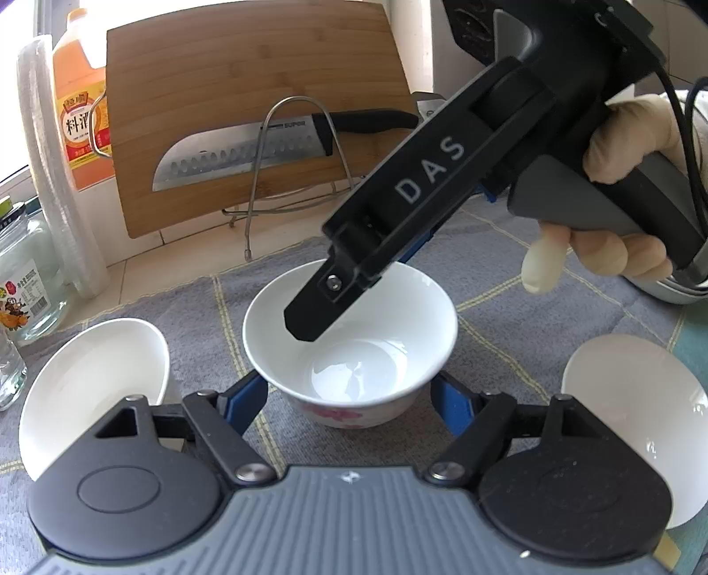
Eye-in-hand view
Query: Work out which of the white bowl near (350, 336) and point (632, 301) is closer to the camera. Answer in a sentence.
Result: In the depth comparison of the white bowl near (350, 336) and point (632, 301), the closer one is the white bowl near (350, 336).
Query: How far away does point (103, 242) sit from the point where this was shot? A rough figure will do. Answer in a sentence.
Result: Point (103, 242) has a depth from the camera of 31 cm.
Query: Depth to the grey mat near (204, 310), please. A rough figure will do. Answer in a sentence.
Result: The distance from the camera to the grey mat near (204, 310) is 26 cm.
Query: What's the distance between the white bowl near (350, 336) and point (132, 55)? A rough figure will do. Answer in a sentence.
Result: The segment joining the white bowl near (350, 336) and point (132, 55) has a length of 37 cm.
